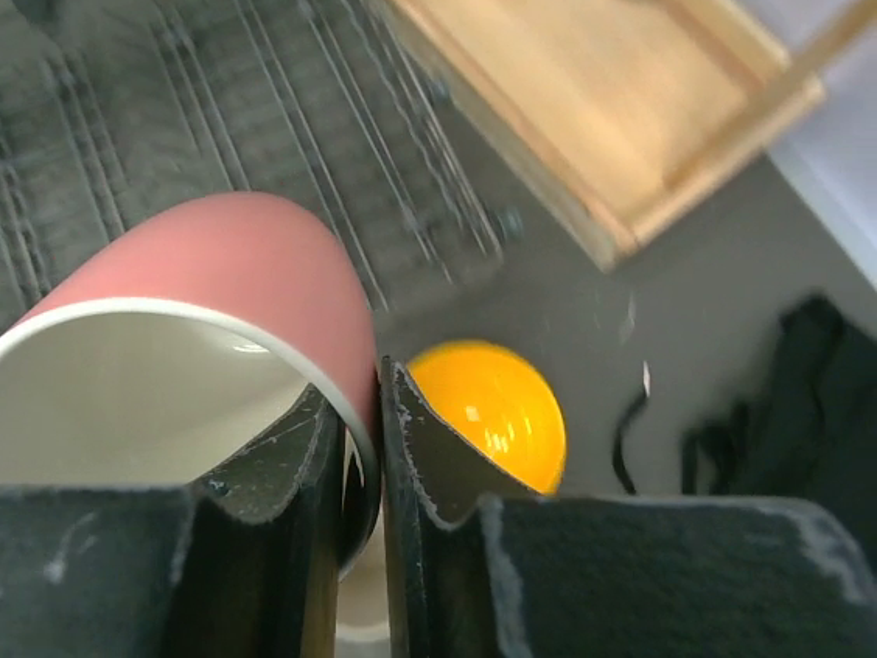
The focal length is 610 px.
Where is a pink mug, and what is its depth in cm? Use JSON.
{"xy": [173, 408], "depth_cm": 17.0}
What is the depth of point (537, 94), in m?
0.560
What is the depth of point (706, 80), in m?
0.561
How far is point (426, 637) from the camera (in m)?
0.067
